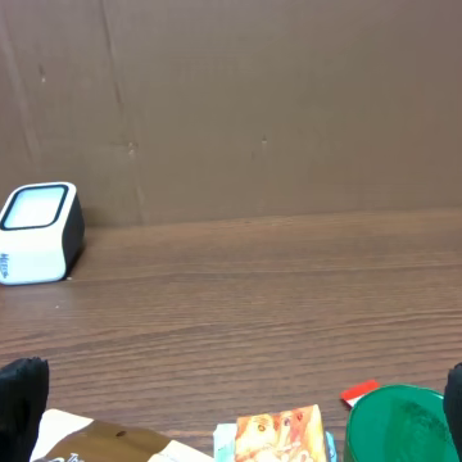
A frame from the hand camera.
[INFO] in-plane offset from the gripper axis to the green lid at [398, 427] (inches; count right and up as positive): [+3, -4]
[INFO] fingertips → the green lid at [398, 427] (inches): 5
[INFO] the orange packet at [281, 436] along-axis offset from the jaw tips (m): 0.09
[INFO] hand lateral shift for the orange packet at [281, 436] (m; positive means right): +0.02
